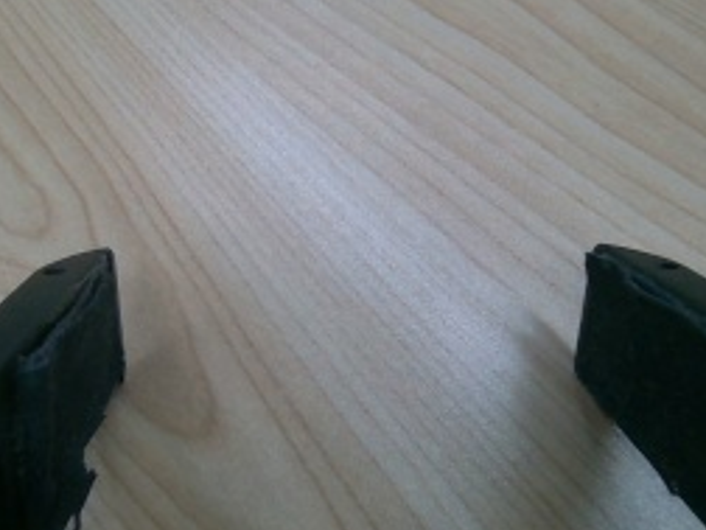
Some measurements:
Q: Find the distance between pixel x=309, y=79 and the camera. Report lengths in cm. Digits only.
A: 13.3
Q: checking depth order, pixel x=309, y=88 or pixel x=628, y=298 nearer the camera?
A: pixel x=628, y=298
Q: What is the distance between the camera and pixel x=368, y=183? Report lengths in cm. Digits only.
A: 12.2
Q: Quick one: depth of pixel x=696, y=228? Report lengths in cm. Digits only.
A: 12.4
